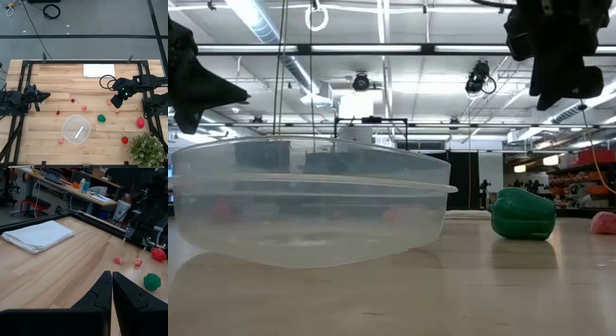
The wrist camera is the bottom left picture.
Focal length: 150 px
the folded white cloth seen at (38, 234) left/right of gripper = Left
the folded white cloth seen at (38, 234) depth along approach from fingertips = 376mm
